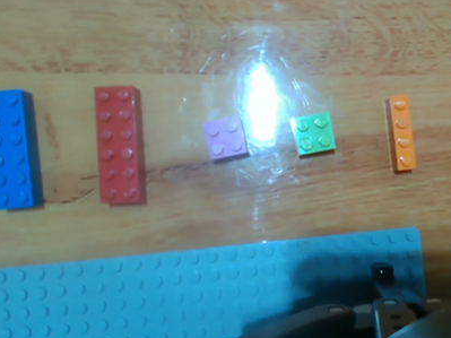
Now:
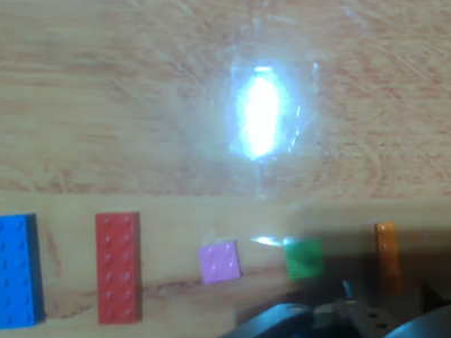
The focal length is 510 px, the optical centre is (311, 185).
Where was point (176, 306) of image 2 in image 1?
[182, 190]
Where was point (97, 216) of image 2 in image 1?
[96, 90]
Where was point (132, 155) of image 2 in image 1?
[132, 32]
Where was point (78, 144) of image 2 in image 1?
[75, 20]
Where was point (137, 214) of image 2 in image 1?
[137, 91]
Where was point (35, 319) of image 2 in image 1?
[33, 202]
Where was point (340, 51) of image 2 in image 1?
out of view
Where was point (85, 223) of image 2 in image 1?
[84, 103]
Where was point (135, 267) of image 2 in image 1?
[137, 144]
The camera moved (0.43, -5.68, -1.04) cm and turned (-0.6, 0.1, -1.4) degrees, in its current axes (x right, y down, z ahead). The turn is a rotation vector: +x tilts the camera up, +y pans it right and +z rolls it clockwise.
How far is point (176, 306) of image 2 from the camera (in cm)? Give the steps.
Same point in image 1: (182, 190)
Lens distortion: small
Corrected for the turn = (182, 190) rotated by (0.6, -0.1, 1.4) degrees = (181, 181)
Parallax in y = 181 - 306 = -125 px
Pixels from centre = 181 - 185 = -4 px
Depth = (focal length * move down - pixels from centre * move ahead) / parallax = (510 * (-5.68) - (-4) * (-1.04)) / (-125) = (-2896.8 - 4.16) / (-125) = -2900.96 / (-125) = 23.2 cm
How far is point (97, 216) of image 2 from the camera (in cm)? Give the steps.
Same point in image 1: (96, 90)
Lens distortion: small
Corrected for the turn = (96, 90) rotated by (0.6, -0.1, 1.4) degrees = (97, 79)
Parallax in y = 79 - 216 = -137 px
Pixels from centre = 79 - 185 = -106 px
Depth = (focal length * move down - pixels from centre * move ahead) / parallax = (510 * (-5.68) - (-106) * (-1.04)) / (-137) = (-2896.8 - 110.24) / (-137) = -3007.04 / (-137) = 21.9 cm
